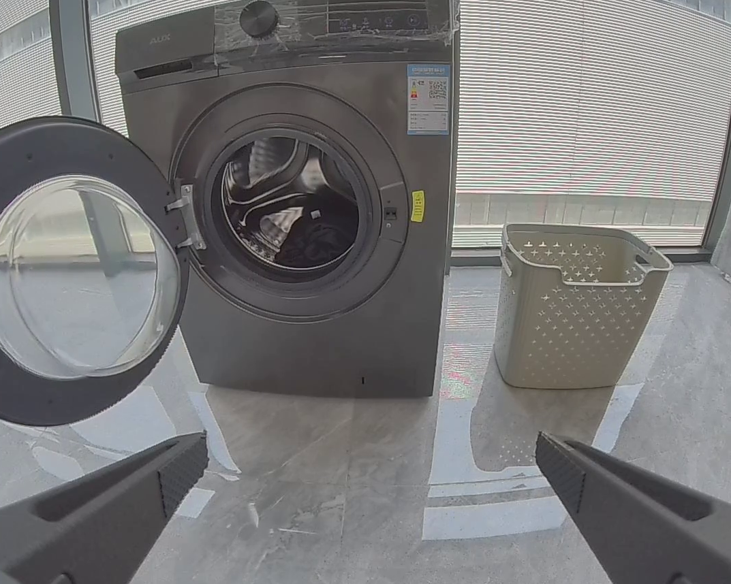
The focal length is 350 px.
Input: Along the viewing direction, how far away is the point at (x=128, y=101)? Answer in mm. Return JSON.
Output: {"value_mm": 507}
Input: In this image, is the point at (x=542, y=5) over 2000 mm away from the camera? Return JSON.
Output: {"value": false}
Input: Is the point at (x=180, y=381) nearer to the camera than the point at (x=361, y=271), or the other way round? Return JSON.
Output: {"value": "point at (x=361, y=271)"}
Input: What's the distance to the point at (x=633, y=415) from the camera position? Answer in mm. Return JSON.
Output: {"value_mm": 712}
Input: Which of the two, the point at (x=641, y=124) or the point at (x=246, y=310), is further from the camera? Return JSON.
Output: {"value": "point at (x=641, y=124)"}
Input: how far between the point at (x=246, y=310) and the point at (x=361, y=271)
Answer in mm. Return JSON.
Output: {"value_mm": 263}
